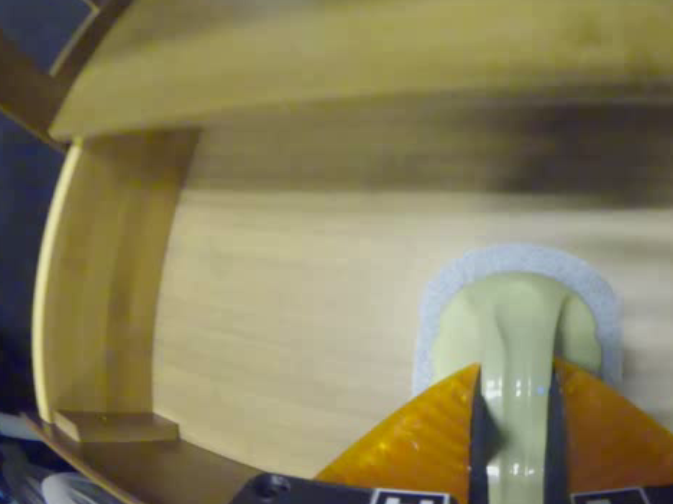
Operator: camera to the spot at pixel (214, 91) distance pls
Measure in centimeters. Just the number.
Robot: 18.9
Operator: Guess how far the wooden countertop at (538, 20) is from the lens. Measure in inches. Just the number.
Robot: 5.1
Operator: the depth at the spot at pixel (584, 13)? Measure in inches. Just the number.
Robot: 4.9
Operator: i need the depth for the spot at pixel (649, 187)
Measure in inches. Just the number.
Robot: 8.1
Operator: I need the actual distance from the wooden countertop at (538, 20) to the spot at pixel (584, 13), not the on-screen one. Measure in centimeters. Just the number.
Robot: 1.7
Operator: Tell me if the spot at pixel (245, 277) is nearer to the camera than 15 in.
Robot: yes
